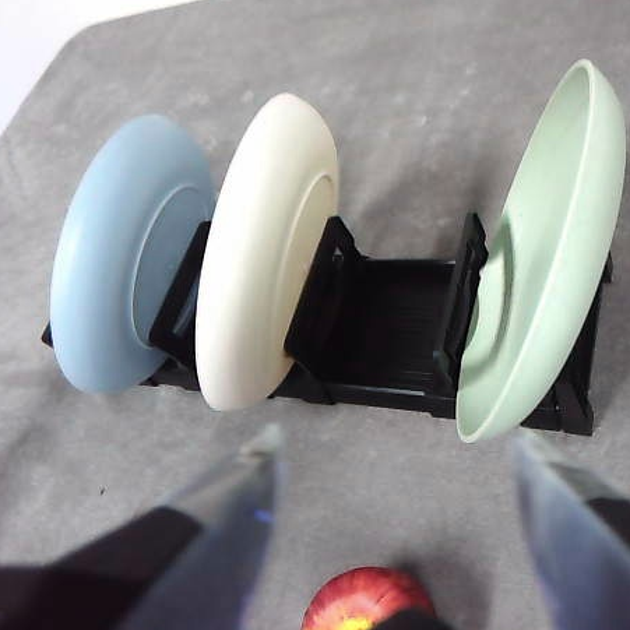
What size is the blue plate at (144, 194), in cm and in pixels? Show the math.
True size ≈ 17.8 cm
Edge pixels: (83, 388), (169, 121)
Apparent size = √((169 - 83)² + (388 - 121)²) = 281 px
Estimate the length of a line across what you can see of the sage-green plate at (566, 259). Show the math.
True size ≈ 15.6 cm
Edge pixels: (483, 436), (608, 83)
Apparent size = √((608 - 483)² + (436 - 83)²) = 374 px
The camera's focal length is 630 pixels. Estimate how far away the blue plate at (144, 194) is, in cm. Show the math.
Distance from the camera = focal length × true size / apparent size = 630 × 17.8 / 281 = 39.9 cm
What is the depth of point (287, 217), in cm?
32.5
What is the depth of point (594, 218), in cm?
24.0
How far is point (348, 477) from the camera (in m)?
0.41
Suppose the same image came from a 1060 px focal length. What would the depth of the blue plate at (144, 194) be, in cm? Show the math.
Distance from the camera = focal length × true size / apparent size = 1060 × 17.8 / 281 = 67.1 cm
